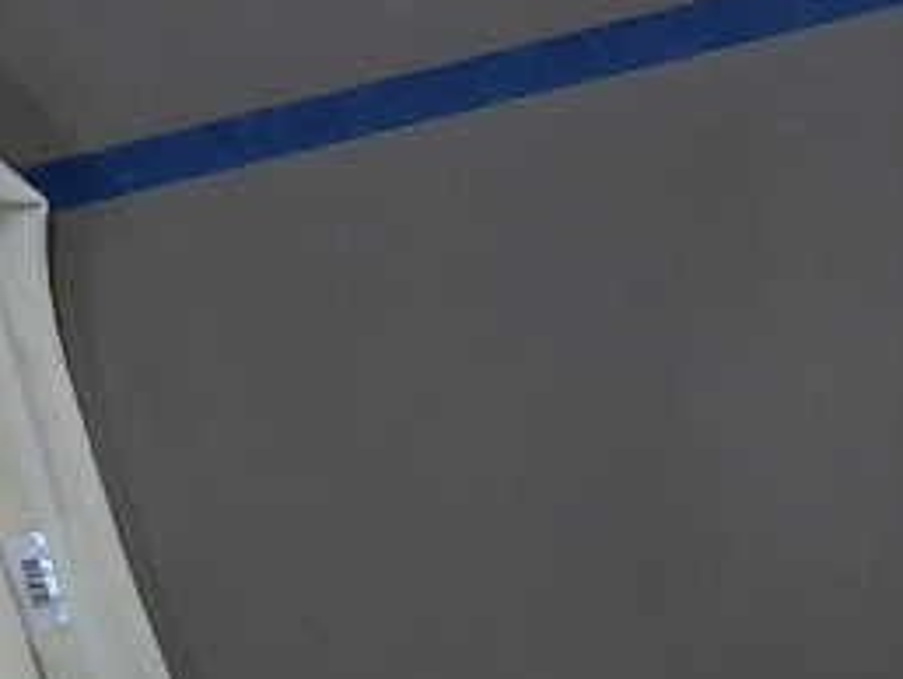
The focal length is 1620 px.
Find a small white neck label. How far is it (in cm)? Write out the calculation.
Position in the image: (29, 565)
Edges: (20, 533), (52, 629)
Size in the image = √((52 − 20)² + (629 − 533)²) = 101 px
Physical size ≈ 2.1 cm
Distance = focal length × physical size ÷ size in the image = 1620 × 2.1 ÷ 101 = 33.7 cm
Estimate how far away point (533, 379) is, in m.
0.319
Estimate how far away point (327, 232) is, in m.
0.319
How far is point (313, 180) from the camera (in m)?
0.319
